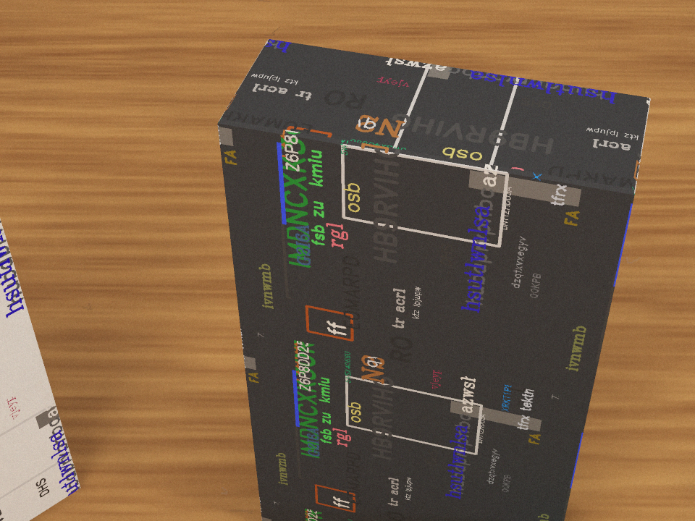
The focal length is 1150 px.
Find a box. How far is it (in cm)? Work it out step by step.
Location: (421, 281)
Edges: (235, 275), (605, 332)
Size in the image = sqrt((605 - 235)**2 + (332 - 275)**2) = 374 px
True size ~ 9.3 cm
Distance from the camera = focal length * true size / size in the image = 1150 * 9.3 / 374 = 28.6 cm
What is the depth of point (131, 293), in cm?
44.8
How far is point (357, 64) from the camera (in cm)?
27.3
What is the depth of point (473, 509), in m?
0.333
